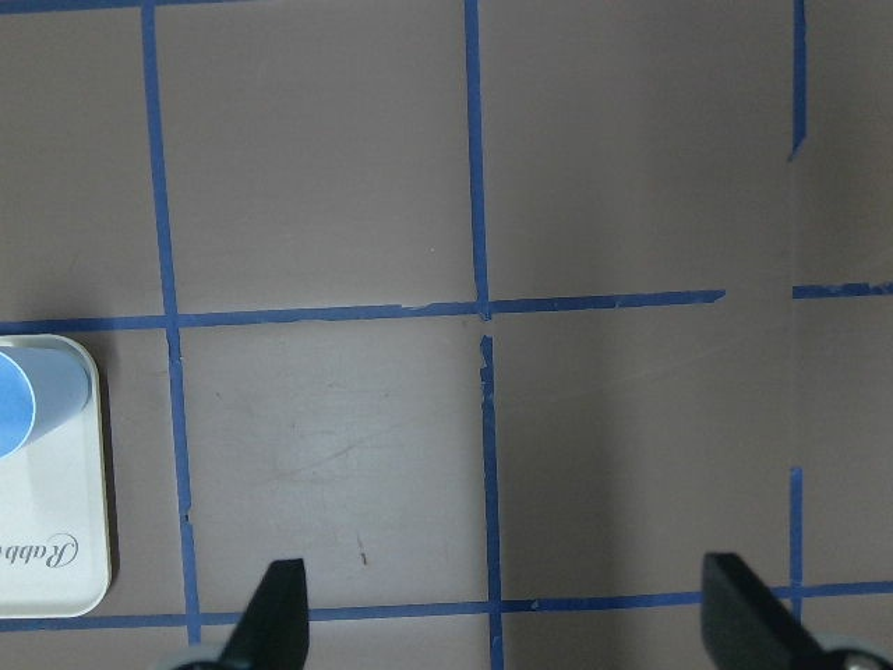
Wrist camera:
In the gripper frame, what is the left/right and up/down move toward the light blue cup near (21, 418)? 11.9 in to the left and 1.1 in down
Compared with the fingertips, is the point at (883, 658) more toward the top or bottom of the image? bottom
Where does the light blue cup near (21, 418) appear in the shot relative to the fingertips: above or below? above
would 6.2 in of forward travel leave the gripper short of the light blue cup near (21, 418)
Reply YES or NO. YES
